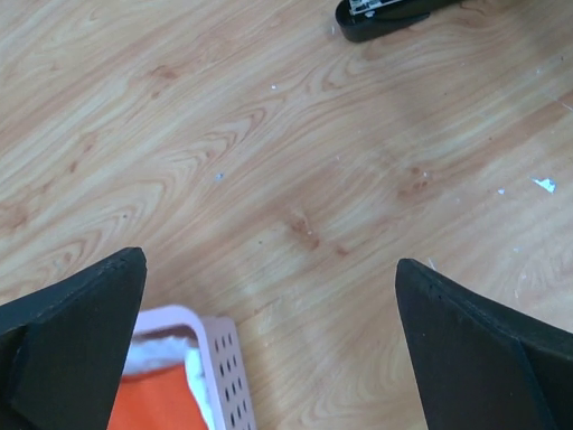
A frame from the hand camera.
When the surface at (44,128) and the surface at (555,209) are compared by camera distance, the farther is the surface at (44,128).
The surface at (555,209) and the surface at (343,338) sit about 6.6 inches from each other.
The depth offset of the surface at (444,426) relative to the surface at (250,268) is -8.8 inches.
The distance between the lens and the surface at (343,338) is 12.3 inches.
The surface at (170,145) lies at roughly 14.1 inches from the camera.
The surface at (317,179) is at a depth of 13.0 inches.
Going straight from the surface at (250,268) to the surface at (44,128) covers 9.2 inches.
